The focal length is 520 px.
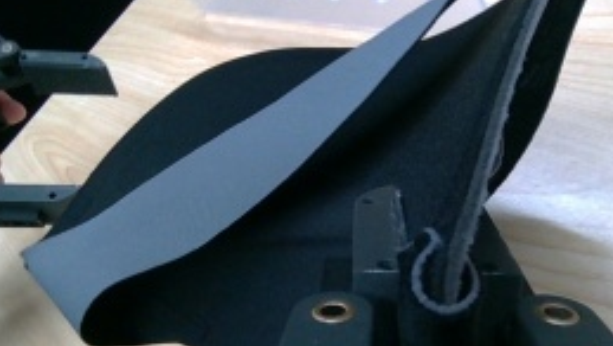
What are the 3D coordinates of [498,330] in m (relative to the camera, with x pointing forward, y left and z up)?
(0.075, -0.030, -0.024)

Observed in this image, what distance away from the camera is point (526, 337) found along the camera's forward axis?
0.216ft

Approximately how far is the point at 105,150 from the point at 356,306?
0.400 meters

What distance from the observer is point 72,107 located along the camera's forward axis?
51.6 centimetres

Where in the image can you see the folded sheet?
(263, 167)

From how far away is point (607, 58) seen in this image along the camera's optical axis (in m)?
0.223

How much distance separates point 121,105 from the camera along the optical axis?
1.522 feet

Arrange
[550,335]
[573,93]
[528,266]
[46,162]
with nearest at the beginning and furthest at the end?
[550,335], [528,266], [573,93], [46,162]

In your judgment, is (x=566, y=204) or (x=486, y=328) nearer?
(x=486, y=328)

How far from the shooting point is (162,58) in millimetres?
472

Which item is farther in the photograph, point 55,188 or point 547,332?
point 55,188

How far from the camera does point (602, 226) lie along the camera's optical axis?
183mm

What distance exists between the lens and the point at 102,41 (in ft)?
1.855

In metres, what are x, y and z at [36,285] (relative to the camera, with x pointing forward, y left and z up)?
(0.380, 0.187, -0.080)

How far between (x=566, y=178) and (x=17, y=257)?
39.4cm

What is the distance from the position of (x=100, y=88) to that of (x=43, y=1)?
0.568 meters

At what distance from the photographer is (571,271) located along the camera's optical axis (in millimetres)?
181

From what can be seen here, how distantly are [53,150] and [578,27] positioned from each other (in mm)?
434
